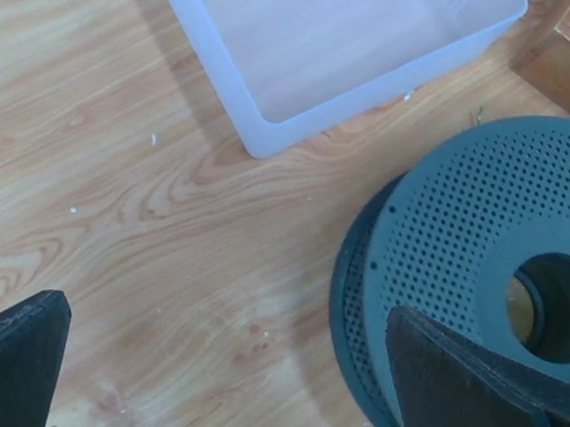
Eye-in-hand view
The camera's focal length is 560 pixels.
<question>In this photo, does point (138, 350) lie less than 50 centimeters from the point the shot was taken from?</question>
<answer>yes</answer>
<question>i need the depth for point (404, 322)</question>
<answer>13.5 centimeters</answer>
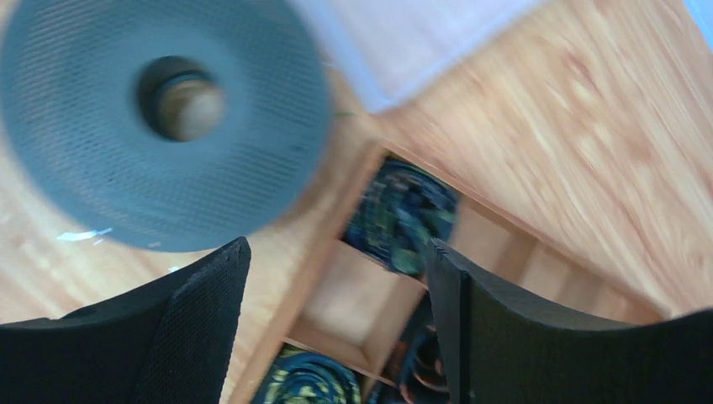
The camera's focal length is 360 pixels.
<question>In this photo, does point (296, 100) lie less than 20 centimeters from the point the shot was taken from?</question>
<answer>no</answer>
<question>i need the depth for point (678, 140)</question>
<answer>40.2 centimeters</answer>
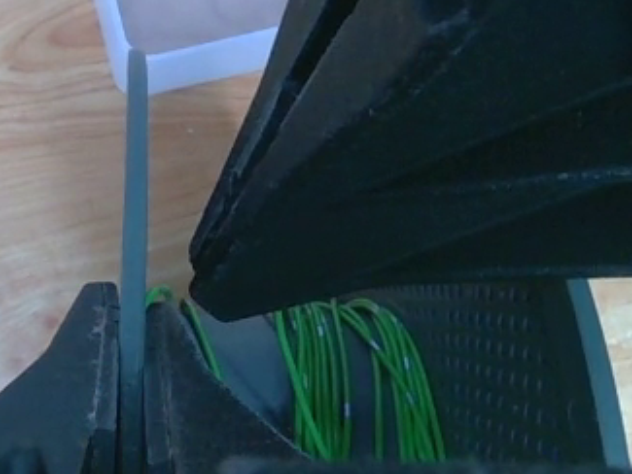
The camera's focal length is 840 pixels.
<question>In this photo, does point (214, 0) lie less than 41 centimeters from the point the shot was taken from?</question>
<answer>yes</answer>
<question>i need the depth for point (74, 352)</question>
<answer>10.9 centimeters</answer>
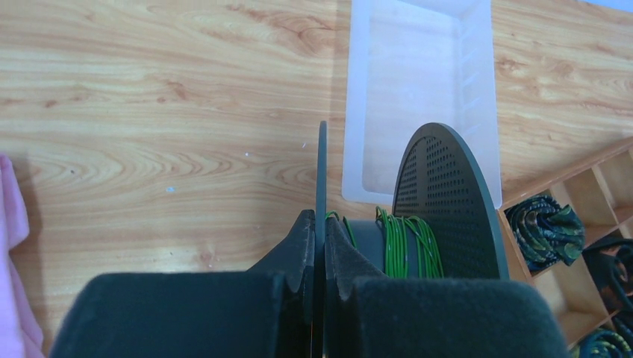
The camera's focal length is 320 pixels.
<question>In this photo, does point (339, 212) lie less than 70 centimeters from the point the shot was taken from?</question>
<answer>yes</answer>
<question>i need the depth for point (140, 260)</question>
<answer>29.9 centimeters</answer>
